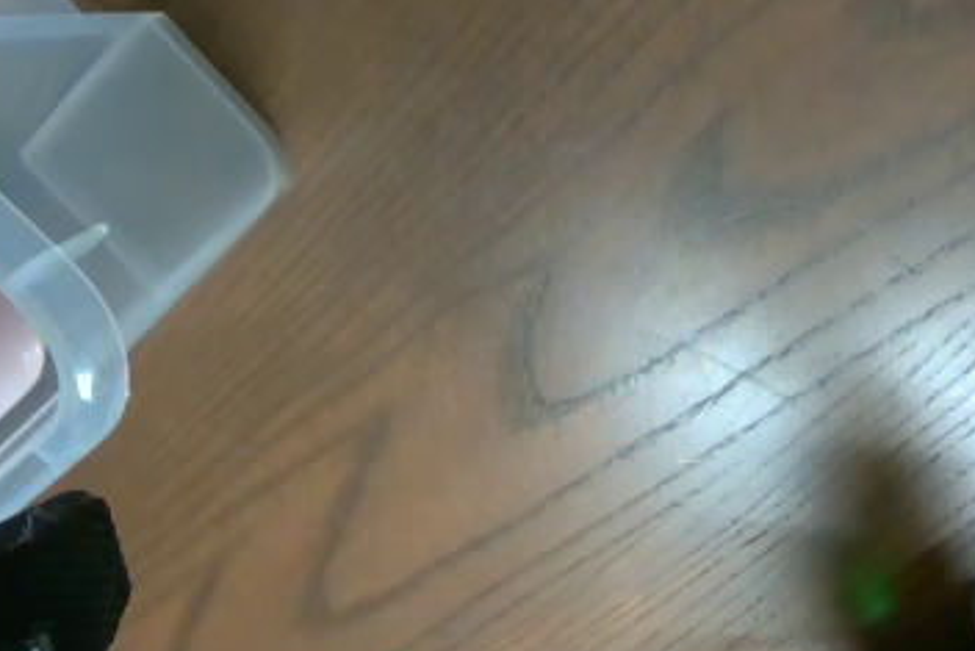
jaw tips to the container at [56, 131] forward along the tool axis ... 9 in
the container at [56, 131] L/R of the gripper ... left
